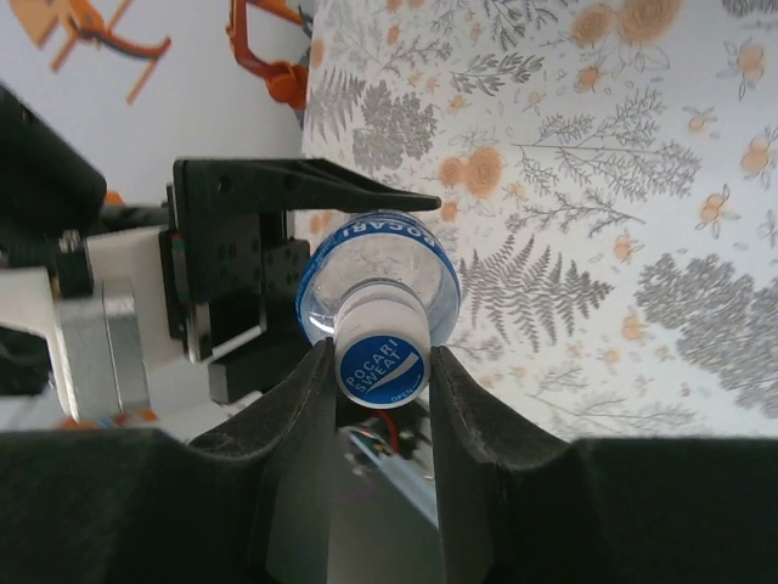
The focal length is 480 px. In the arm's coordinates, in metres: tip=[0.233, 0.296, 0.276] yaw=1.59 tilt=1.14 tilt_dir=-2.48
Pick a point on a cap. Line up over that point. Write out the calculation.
Cap: at (381, 363)
Spot straight below the gripper: (709, 307)
Gap right in the image ≈ 0.014 m, ignoring height (the point only appears left of the landing spot because of the viewpoint)
Gap up in the image ≈ 0.000 m
Image right, in the arm's axes = (cos(yaw), sin(yaw)) = (cos(1.59), sin(1.59)) = (-0.019, 1.000)
Image up, in the arm's axes = (-sin(yaw), cos(yaw)) = (-1.000, -0.019)
Move = gap right × image right + gap up × image up = 0.014 × (-0.019, 1.000) + 0.000 × (-1.000, -0.019) = (0.000, 0.014) m
Goal = tip + move = (0.233, 0.296) + (0.000, 0.014) = (0.233, 0.310) m
Distance to move = √(0.000² + 0.014²) = 0.014 m
Lined up before the move (within 0.02 m)? 0.014 < 0.02, so yes
